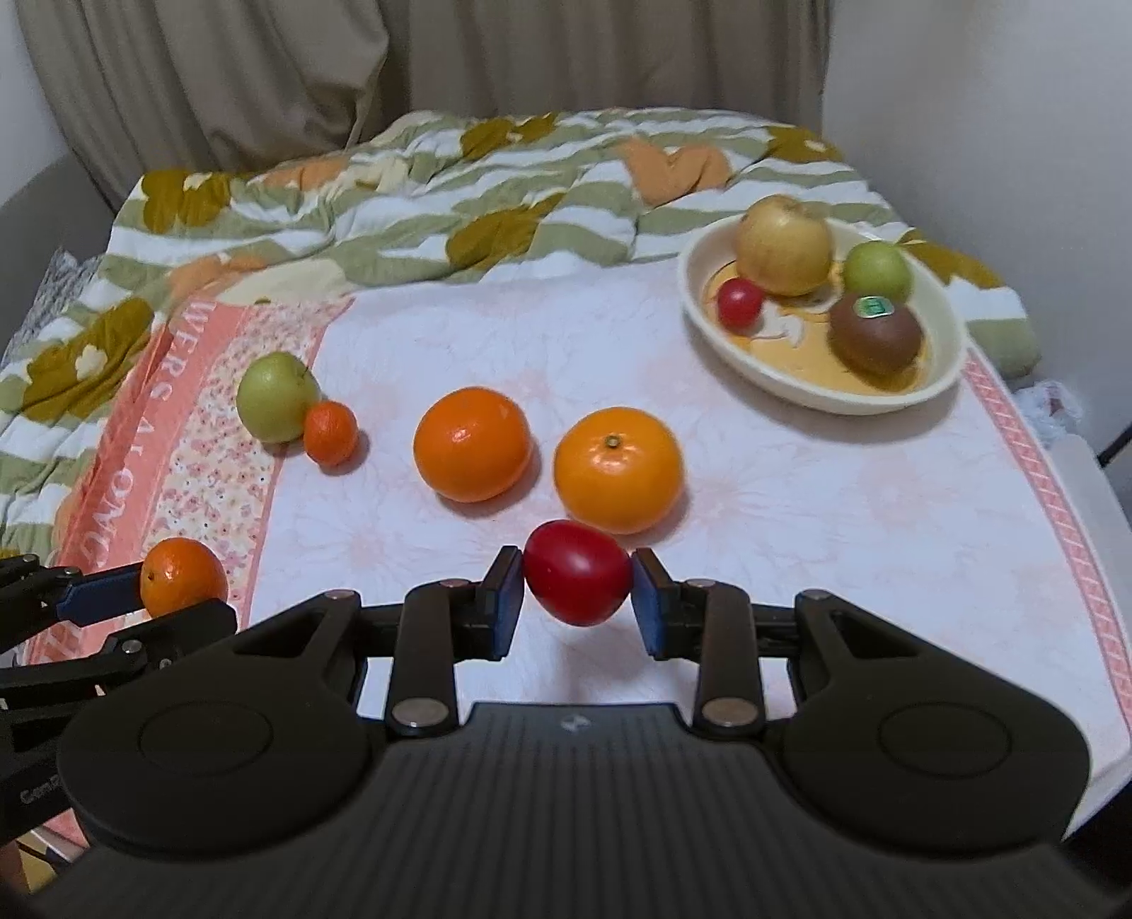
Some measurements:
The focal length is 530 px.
the red tomato at column 575, row 569 grasp width (millimetres):
29
the red tomato at column 575, row 569 compared to the striped blanket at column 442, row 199, nearer:
red tomato
